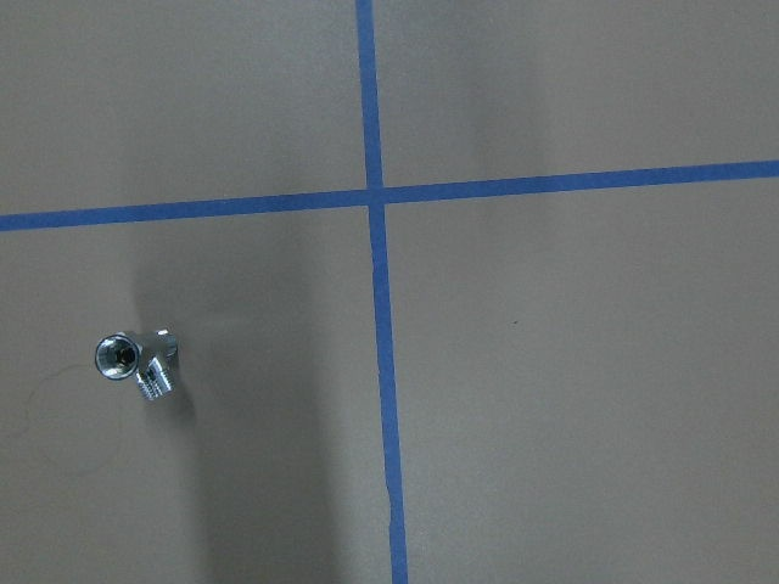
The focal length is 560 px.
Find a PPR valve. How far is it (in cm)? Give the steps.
Pixel: (128, 353)
Edges: (96, 365), (169, 365)
Size in the image = 169 - 96 = 73 px
Physical size ~ 4.0 cm
Distance from the camera = focal length * physical size / size in the image = 560 * 4.0 / 73 = 30.7 cm
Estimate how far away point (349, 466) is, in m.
0.355
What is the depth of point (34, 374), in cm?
35.7
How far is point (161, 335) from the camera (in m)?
0.348
